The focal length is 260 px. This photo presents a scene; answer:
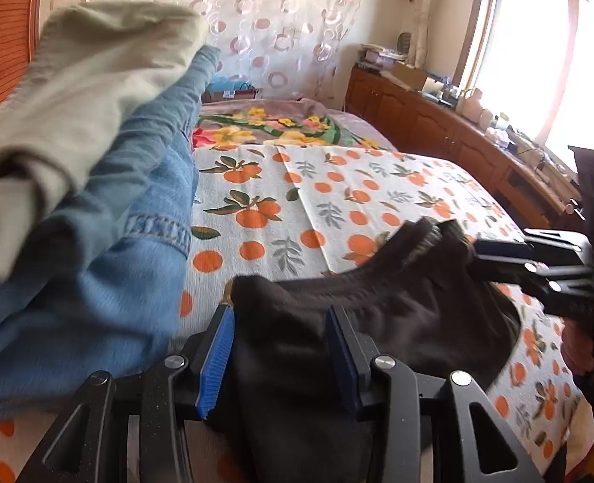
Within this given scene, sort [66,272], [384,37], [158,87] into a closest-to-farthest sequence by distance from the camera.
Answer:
[66,272] < [158,87] < [384,37]

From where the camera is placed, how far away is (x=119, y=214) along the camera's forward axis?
74 millimetres

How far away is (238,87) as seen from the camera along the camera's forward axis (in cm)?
157.4

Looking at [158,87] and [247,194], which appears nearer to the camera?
[158,87]

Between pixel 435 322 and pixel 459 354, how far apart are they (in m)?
0.029

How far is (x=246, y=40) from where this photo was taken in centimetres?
143.9

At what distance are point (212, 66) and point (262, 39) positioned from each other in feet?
6.043

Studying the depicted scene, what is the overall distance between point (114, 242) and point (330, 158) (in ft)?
0.968

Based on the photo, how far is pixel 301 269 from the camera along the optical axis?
0.643 ft

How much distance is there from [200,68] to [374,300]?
20.1 centimetres

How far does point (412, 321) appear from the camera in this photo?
15.0 centimetres

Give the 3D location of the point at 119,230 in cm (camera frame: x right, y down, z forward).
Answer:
(-6.0, -0.4, 7.5)

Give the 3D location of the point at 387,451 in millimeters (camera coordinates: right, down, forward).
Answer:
(21, 46, 42)

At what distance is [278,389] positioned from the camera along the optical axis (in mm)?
113

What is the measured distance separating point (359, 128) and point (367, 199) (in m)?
1.106

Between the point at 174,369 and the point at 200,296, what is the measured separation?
9.7 cm

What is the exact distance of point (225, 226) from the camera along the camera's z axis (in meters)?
0.211

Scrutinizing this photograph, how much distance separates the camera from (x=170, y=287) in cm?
9.3

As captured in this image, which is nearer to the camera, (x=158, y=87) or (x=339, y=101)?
(x=158, y=87)

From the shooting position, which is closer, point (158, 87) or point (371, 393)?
point (371, 393)

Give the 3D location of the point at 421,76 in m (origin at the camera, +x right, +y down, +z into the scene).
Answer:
(0.849, -1.102, 1.376)

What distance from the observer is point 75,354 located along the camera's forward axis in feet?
0.204

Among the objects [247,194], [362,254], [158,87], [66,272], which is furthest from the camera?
[247,194]
